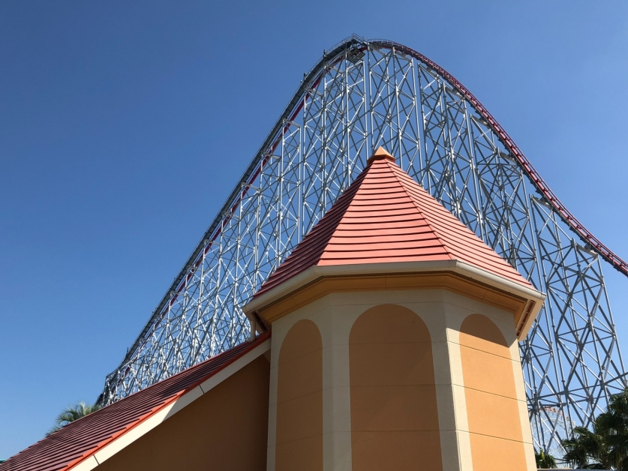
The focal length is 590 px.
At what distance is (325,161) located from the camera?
15531mm

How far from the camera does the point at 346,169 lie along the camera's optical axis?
14427 mm

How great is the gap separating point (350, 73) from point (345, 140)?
94.9 inches

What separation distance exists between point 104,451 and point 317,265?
6.40 ft

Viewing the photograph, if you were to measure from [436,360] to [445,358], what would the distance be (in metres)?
0.06

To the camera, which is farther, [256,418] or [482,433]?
[256,418]

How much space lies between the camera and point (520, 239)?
12837 mm

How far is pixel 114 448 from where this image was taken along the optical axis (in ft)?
12.9

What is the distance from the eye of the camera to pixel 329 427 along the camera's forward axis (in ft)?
13.1

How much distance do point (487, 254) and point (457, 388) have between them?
57.0 inches

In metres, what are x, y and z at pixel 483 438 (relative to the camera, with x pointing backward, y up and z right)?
(-3.98, -1.37, 1.14)

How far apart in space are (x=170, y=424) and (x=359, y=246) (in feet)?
6.61

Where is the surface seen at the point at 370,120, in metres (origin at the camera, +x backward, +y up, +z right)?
(-14.95, 2.92, 1.42)

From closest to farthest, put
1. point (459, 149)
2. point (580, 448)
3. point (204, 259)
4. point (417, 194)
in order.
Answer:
point (417, 194), point (580, 448), point (459, 149), point (204, 259)

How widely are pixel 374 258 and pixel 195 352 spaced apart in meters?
14.9

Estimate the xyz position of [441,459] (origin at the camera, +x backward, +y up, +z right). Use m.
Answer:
(-3.80, -1.44, 0.82)

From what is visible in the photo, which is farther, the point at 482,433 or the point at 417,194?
the point at 417,194

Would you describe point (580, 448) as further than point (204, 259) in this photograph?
No

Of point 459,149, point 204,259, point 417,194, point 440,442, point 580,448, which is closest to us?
point 440,442

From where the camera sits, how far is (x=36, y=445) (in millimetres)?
7876

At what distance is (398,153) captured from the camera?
14020 millimetres

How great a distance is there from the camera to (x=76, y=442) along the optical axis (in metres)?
4.83

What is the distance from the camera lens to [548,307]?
12.3 m
